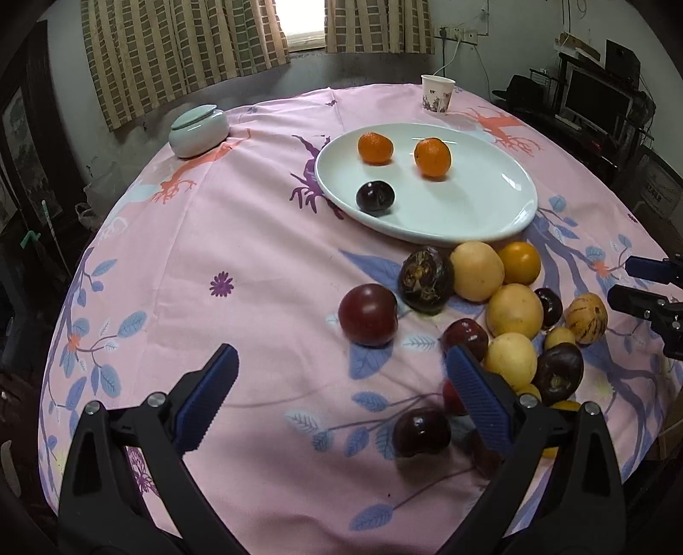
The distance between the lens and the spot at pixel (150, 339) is 18.5 cm.
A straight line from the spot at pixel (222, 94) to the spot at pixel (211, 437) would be 125.4 cm long.
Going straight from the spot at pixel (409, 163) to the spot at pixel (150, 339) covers 35.1 cm.
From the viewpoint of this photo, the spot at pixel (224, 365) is 9.7 cm away.
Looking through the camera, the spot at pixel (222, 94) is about 88.6 cm away.
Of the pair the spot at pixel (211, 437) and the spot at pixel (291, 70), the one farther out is the spot at pixel (291, 70).
